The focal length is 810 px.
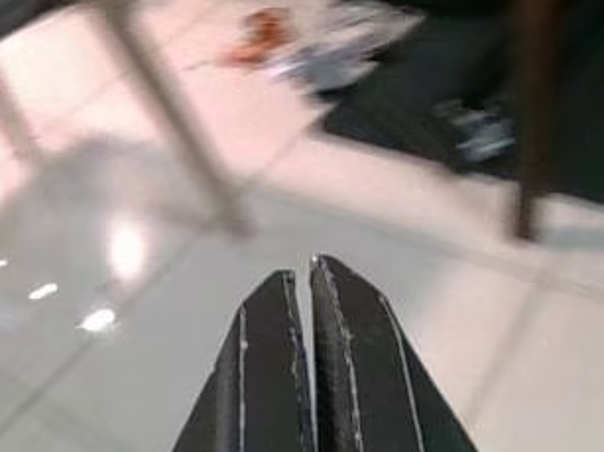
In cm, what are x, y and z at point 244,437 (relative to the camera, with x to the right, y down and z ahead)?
(-0.5, 2.0, 7.6)

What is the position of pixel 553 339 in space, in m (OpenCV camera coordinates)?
(0.324, 0.144, 1.070)

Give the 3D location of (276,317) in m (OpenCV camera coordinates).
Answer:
(-0.003, 0.010, 0.093)

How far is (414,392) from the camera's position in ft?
0.27

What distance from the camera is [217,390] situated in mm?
87

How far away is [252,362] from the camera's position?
0.278ft

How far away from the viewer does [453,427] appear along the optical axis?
0.263 feet

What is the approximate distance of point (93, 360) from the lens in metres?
1.14

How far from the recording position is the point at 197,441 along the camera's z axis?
7.9cm

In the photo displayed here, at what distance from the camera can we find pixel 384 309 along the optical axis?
9.3 cm

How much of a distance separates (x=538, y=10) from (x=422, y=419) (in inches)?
37.26

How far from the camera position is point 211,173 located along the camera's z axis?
121.7 centimetres

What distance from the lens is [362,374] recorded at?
0.08 metres
